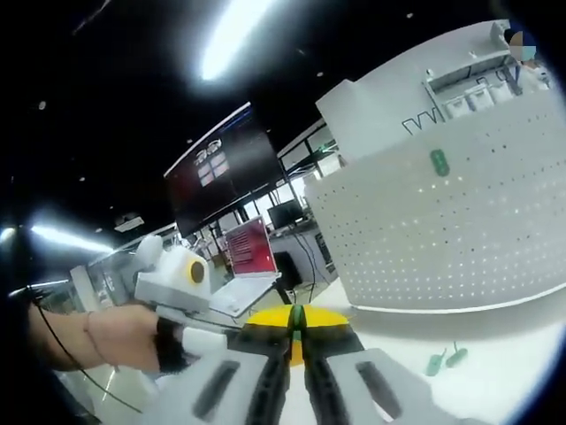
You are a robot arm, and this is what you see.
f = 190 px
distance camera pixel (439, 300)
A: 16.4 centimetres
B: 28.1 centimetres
B
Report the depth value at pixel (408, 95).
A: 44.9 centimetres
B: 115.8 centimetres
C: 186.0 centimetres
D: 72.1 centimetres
C
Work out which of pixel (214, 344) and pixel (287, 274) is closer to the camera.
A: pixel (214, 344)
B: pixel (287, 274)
A
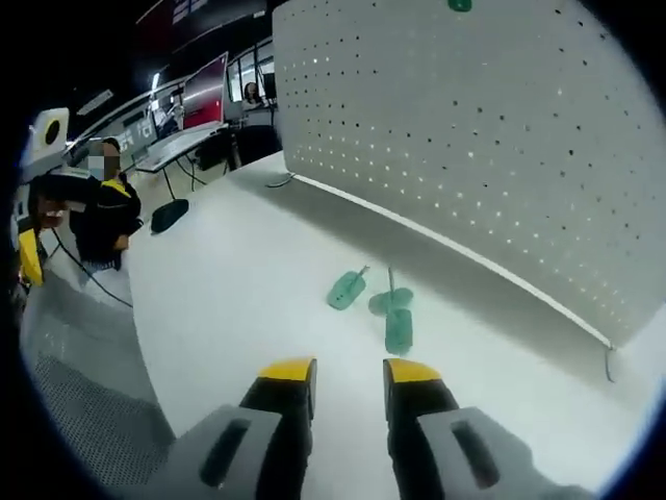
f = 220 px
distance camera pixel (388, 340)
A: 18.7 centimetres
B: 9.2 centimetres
A
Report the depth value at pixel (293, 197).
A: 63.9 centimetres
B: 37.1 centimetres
B
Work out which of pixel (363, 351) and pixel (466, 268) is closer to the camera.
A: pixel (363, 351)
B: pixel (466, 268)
A
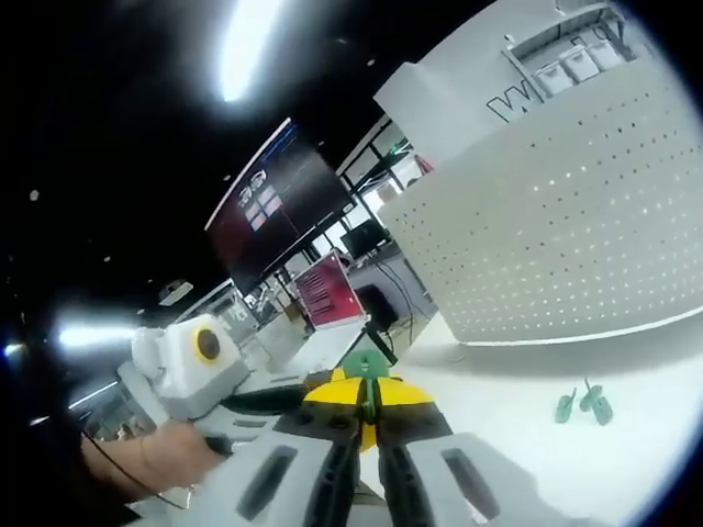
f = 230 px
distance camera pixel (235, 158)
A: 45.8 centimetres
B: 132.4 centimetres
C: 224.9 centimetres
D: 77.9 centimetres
C
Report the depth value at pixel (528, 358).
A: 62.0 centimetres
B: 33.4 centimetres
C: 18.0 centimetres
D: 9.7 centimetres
B
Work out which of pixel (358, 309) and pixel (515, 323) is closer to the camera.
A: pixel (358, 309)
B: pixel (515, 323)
B
